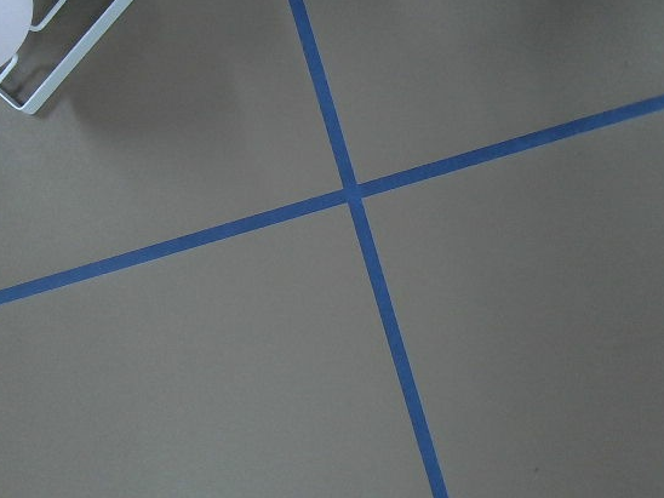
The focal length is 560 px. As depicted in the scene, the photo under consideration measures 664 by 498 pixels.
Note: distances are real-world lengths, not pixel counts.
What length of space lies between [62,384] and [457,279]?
0.289 meters

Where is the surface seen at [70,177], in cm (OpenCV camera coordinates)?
(-18.6, -5.1, 40.1)

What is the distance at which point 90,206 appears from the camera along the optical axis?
1.314 feet

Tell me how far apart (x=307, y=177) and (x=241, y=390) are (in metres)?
0.156

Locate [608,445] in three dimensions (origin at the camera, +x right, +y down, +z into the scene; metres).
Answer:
(0.189, 0.134, 0.384)

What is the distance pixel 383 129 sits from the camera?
0.392m

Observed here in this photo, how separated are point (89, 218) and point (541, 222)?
316mm

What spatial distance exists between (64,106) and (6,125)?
0.045 m

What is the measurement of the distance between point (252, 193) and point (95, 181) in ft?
0.371

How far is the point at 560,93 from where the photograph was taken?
387 mm

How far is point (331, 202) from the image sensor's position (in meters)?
0.393

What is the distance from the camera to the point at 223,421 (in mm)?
395

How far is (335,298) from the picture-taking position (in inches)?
15.46

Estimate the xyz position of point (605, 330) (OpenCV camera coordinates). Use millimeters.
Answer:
(187, 56, 384)

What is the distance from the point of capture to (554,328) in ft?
1.266

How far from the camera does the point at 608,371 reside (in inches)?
15.13

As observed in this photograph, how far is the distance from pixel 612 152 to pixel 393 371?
21.3 cm

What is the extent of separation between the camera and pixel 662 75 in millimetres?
384
